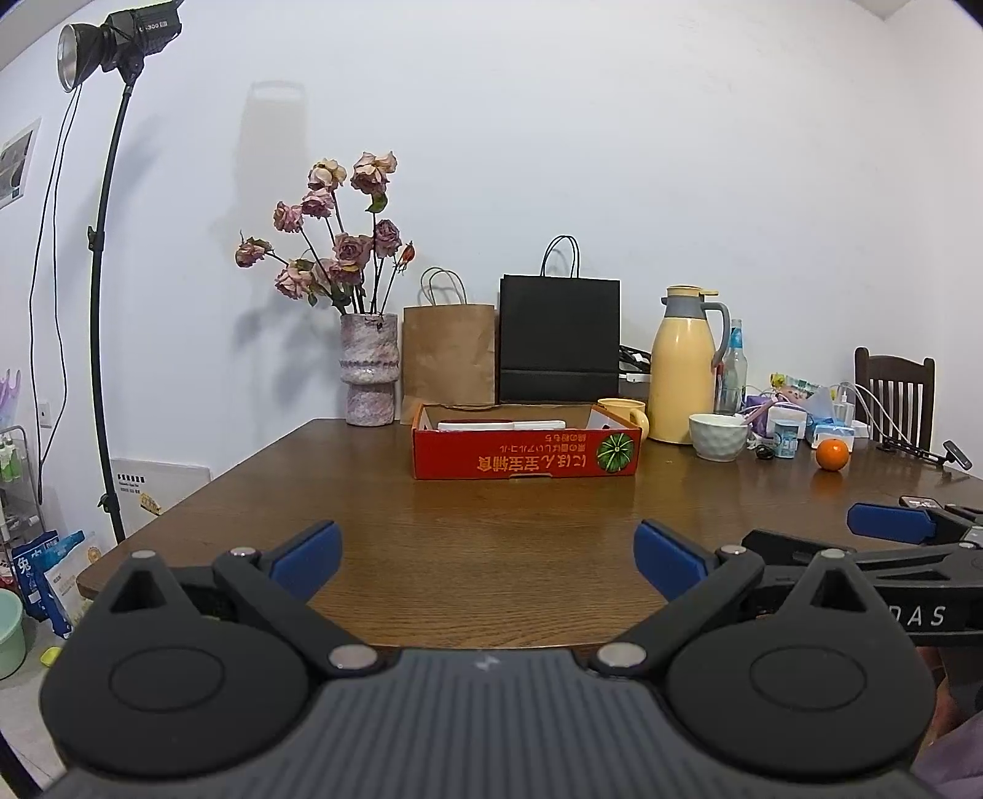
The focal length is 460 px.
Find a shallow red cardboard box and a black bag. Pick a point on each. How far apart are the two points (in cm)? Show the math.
Shallow red cardboard box: pixel (599, 445), depth ≈ 63.4 cm
Black bag: pixel (558, 326), depth ≈ 93.0 cm
Offset in the image plane ≈ 22.3 cm
Depth offset = 93.0 - 63.4 = 29.6 cm
Distance = √(offset in the image plane² + depth offset²) = √(22.3² + 29.6²) = 37.1 cm
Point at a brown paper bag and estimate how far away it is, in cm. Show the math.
Pixel: (448, 342)
Opposite edges: (402, 345), (495, 347)
Size in pixels = √((495 - 402)² + (347 - 345)²) = 93 px
Real size ≈ 20.6 cm
Depth = focal length · real size / size in pixels = 460 · 20.6 / 93 = 101.9 cm
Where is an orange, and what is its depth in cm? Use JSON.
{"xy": [830, 453], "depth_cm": 62.9}
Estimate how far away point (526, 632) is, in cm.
29.7
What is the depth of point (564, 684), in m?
0.05
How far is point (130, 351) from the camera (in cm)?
101.4
